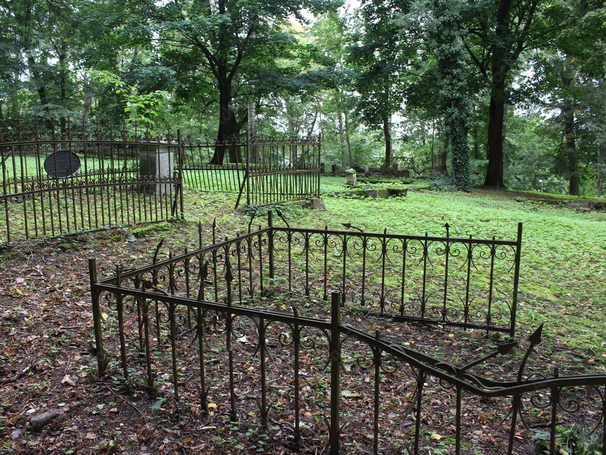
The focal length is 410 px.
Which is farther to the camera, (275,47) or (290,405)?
(275,47)

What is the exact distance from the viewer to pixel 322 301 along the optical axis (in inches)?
211

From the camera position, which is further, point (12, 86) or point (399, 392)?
point (12, 86)

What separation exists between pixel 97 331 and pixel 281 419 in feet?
5.31

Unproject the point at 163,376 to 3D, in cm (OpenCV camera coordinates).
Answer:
(-116, 124, 341)

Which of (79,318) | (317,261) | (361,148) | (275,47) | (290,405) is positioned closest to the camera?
(290,405)

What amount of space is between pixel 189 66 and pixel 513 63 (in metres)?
16.4

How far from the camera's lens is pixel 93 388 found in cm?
321

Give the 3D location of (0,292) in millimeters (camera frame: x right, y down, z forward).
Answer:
(-3535, 764, 4742)

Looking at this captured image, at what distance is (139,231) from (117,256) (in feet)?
3.54

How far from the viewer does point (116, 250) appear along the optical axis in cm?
657

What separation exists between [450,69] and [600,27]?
6.31m

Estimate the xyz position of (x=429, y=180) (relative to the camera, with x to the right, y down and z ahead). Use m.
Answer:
(7.30, -2.73, 24.27)

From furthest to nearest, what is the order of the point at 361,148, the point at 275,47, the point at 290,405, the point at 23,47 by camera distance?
the point at 361,148, the point at 275,47, the point at 23,47, the point at 290,405

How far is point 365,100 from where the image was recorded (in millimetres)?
25874

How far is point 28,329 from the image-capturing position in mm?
4077

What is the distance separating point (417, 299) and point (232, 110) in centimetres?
2007

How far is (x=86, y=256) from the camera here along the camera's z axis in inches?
243

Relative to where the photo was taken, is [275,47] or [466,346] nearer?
[466,346]

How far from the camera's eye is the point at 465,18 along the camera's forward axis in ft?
69.1

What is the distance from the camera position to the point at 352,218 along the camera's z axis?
34.5 ft

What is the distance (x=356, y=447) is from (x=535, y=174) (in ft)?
122

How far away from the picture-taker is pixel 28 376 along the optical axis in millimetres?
3336
